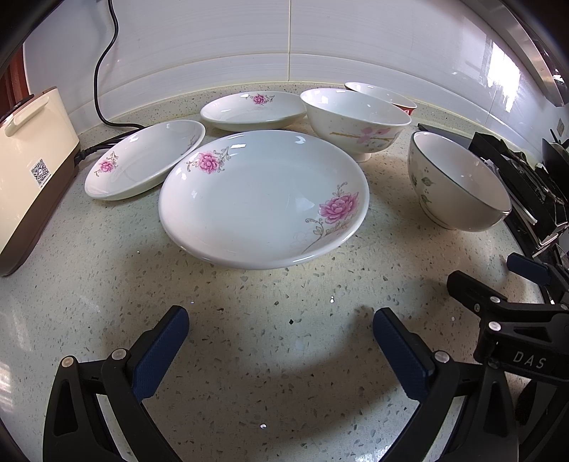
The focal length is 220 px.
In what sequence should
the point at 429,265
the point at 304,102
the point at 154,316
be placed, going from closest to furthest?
1. the point at 154,316
2. the point at 429,265
3. the point at 304,102

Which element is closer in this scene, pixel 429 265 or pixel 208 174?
pixel 429 265

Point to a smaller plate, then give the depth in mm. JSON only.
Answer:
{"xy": [146, 164], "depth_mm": 204}

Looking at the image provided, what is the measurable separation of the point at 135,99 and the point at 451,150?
0.470 m

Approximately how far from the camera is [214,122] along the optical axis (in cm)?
22.0

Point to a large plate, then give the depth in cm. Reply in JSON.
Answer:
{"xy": [263, 199], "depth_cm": 16.3}

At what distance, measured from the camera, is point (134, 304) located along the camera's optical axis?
11.3 centimetres

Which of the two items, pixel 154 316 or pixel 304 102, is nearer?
pixel 154 316

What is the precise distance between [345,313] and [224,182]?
0.450 ft

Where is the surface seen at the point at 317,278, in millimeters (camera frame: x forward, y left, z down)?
(129, -22, 21)

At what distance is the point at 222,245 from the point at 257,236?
0.079 ft

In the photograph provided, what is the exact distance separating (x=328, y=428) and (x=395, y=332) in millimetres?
59

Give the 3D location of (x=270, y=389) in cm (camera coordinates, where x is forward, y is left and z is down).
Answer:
(9.1, 0.5, 7.3)

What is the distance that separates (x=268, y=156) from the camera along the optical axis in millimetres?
188

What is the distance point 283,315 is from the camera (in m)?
0.115

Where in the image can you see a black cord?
(96, 75)

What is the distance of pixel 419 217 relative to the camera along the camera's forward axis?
0.533ft

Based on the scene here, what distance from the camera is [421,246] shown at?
0.144 m

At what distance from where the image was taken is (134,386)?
0.162 ft

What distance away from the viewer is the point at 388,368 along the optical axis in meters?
0.095
